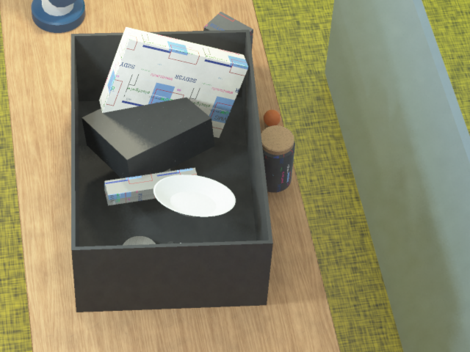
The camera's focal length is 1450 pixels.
### Would you say the surface at 299,157 or the plate at 194,196 is farther from the camera?
The surface at 299,157

### Please estimate how far the plate at 194,196 lies from the box at 173,75.
29 cm

### What's the distance from my viewpoint to the box at 173,75?
317 cm

### Find the depth of the jar at 277,157.
316 cm

### How far away from the viewer does the surface at 158,130 sit?
313 cm

### What depth does the camera see the surface at 205,27 at?
335 cm

